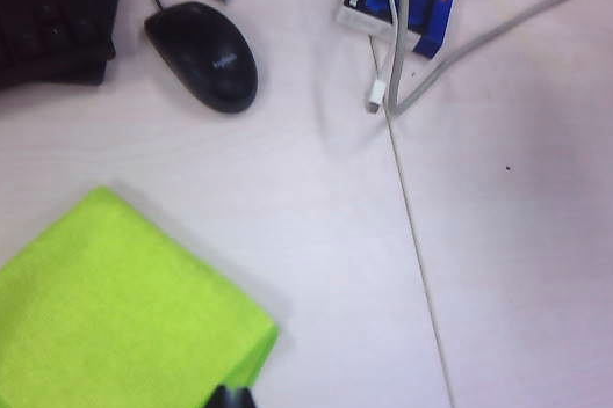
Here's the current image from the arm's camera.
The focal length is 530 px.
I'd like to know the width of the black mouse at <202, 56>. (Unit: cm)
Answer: I'd put it at 6.1 cm.
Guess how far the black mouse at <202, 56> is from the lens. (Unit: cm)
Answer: The camera is 39.9 cm from the black mouse at <202, 56>.
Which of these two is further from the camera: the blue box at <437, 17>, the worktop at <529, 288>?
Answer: My answer is the blue box.
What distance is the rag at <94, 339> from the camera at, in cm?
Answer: It's roughly 32.2 cm from the lens.
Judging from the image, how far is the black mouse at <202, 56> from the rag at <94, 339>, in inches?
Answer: Straight line: 8.4 in.
